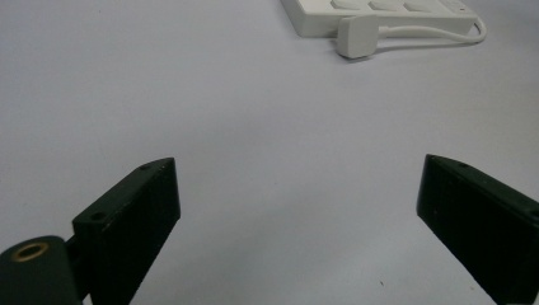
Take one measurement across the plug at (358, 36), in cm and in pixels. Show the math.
True span ≈ 4.0 cm
Edge pixels: (337, 36), (378, 36)
Apparent span = 378 − 337 = 41 px
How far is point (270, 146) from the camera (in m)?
0.188
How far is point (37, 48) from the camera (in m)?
0.217
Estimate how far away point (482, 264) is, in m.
0.074
